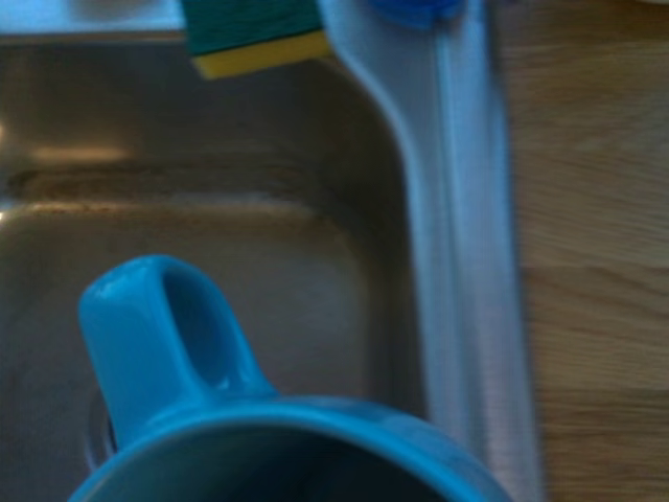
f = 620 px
For this image, determine the depth of point (547,409). (in cm)
26 cm
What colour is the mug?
The mug is blue.
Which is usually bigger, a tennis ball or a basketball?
A basketball is bigger than a tennis ball.
Where along the depth axis is point (349,218), counting from the camera? (in cm)
28 cm
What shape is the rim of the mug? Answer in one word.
Round
Tell me if the steel basin near (208,226) is beyond 12 cm from the camera. Answer yes or no.
Yes
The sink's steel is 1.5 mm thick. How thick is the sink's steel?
The sink's steel is 1.5 mm thick.
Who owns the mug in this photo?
The photo can't show who owns the mug.
